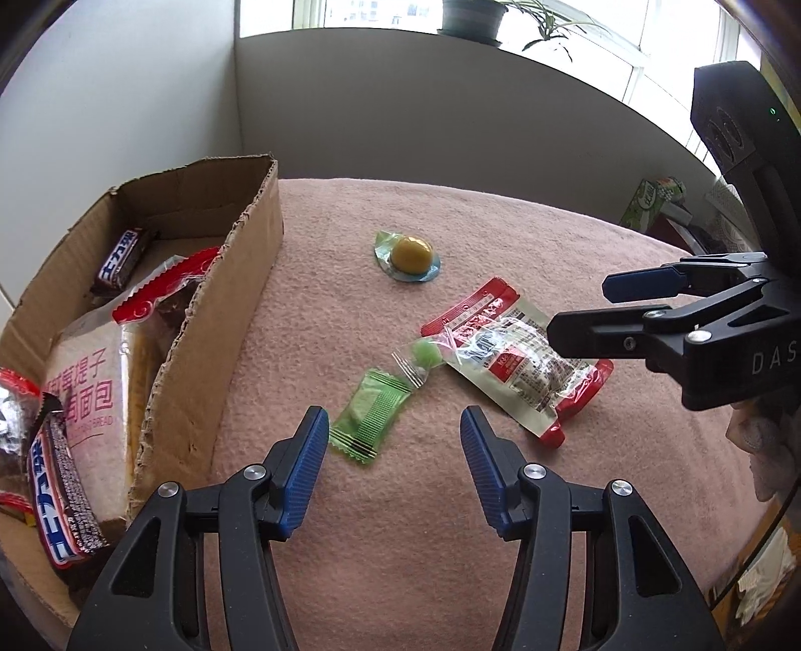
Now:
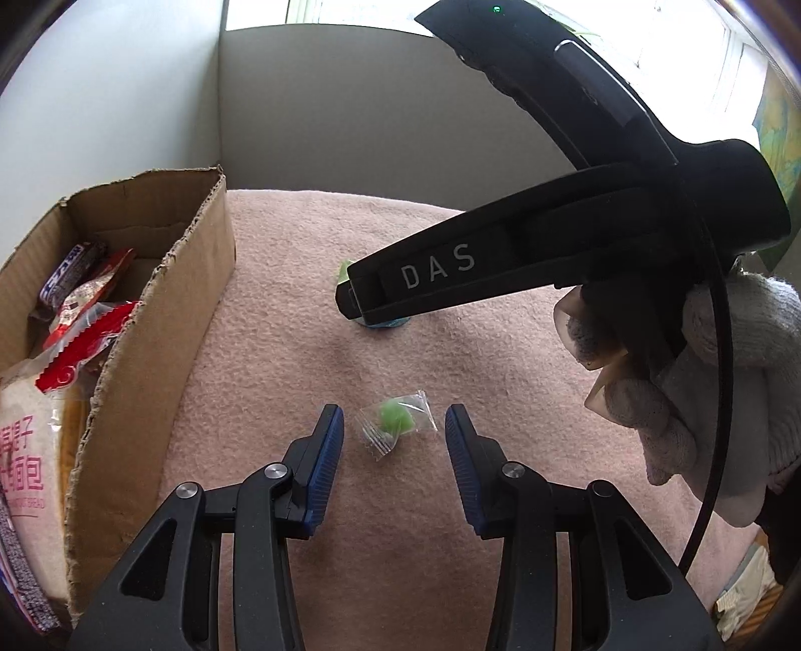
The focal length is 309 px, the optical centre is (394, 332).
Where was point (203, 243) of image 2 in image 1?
[264, 213]
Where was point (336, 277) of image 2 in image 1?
[373, 244]
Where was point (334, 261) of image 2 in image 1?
[369, 233]
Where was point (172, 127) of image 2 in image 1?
[198, 130]
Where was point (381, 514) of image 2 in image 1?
[422, 426]
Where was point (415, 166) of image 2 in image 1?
[430, 158]
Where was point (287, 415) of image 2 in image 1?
[339, 350]
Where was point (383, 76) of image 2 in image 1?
[395, 74]
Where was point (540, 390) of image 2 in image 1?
hidden
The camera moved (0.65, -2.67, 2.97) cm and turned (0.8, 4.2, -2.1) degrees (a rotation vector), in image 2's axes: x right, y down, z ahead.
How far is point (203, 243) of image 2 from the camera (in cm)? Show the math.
Match in image 1: (264, 213)
Lens distortion: too large to triangulate
Estimated depth ≈ 11.2 cm
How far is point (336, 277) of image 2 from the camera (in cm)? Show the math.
Match in image 1: (373, 244)
Lens distortion: small
Without the rotation = (373, 244) rotated by (-0.8, -4.2, 2.1) degrees = (353, 247)
Shift in y = 247 - 277 = -30 px
Pixels from centre = 247 - 332 = -85 px
Depth = (focal length × move down - pixels from centre × move ahead) / shift = (309 × (-2.67) - (-85) × 2.97) / (-30) = (-825.03 - (-252.45)) / (-30) = -572.58 / (-30) = 19.1 cm
